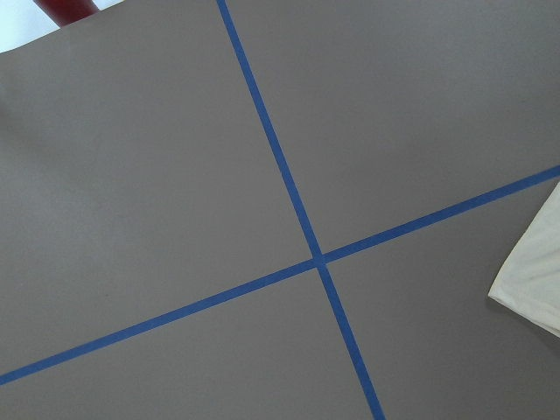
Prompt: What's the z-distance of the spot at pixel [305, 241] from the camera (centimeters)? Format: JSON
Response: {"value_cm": 42.2}

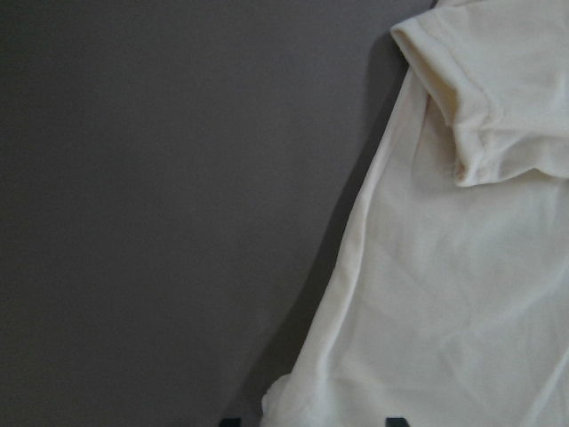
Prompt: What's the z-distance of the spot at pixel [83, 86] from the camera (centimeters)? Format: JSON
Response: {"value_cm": 15.4}

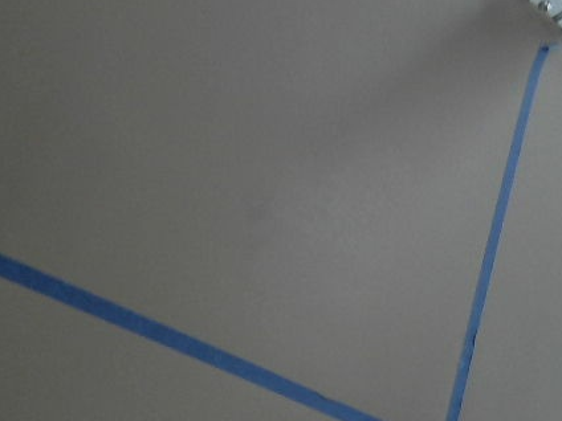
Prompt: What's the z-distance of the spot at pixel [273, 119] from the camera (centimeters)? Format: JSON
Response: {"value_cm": 37.7}

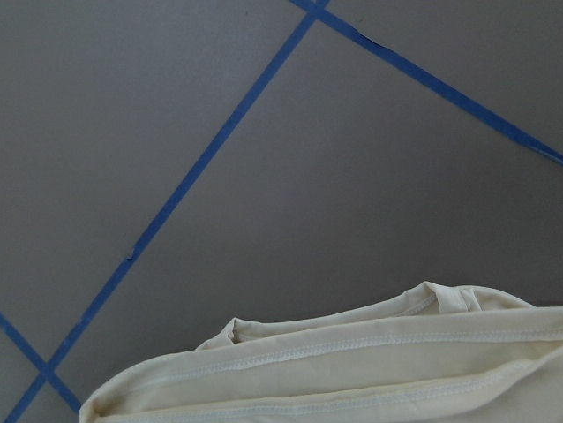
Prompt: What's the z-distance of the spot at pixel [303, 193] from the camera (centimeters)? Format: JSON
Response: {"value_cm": 32.9}

